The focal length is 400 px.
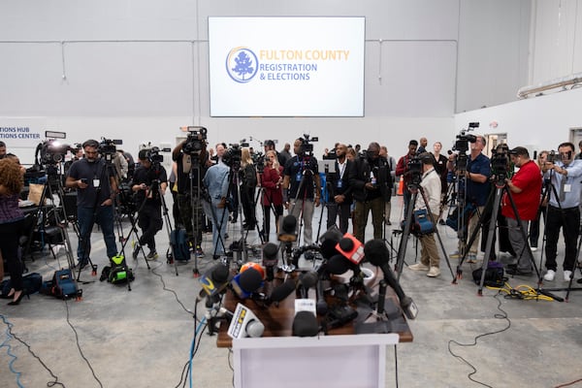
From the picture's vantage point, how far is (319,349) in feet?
6.32

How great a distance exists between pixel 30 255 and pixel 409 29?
12475mm

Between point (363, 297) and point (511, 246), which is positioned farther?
point (511, 246)

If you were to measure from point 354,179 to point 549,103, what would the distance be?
17.7ft

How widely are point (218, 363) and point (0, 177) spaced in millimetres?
2775

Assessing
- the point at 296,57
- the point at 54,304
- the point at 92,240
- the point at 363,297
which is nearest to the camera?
the point at 363,297

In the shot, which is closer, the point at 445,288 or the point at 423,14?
the point at 445,288

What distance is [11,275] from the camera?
14.1 feet

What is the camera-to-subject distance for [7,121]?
13.4m

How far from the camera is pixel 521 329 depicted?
3.57 meters

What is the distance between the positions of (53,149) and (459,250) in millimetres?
5265

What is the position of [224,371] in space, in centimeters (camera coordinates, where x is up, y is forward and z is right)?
(-128, 291, -48)

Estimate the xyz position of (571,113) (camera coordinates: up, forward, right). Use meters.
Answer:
(1.50, 7.56, 5.25)

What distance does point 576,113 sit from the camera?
7.41m

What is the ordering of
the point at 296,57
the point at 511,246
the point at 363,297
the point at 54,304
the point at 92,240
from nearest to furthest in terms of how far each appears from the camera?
1. the point at 363,297
2. the point at 54,304
3. the point at 511,246
4. the point at 92,240
5. the point at 296,57

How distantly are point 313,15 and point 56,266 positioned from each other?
10.9 m

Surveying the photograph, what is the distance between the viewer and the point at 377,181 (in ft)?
18.7

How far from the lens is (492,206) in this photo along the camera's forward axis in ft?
15.7

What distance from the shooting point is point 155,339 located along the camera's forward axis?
3.44 m

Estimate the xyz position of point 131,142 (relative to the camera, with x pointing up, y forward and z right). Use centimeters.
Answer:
(173, 1347, -531)

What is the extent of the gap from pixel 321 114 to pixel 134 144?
629cm

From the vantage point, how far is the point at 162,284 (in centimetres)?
479

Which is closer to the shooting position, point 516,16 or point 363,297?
point 363,297
